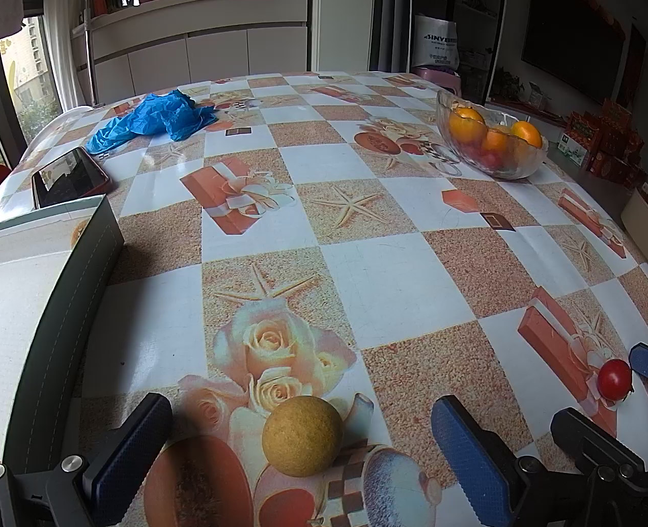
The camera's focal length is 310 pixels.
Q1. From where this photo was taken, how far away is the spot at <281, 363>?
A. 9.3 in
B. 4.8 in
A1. B.

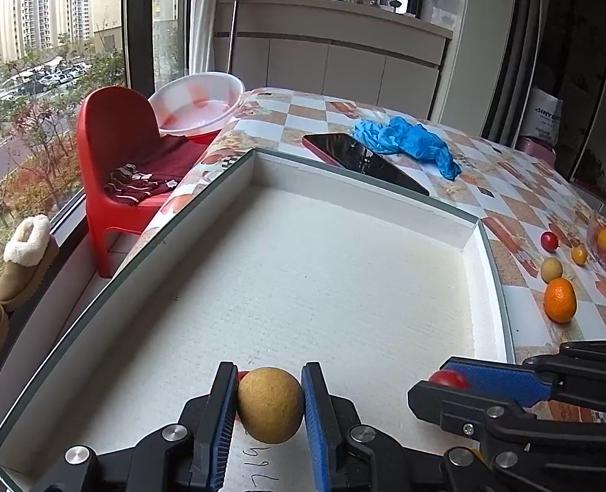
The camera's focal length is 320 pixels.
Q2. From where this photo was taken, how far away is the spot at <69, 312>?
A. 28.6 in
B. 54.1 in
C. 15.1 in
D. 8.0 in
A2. A.

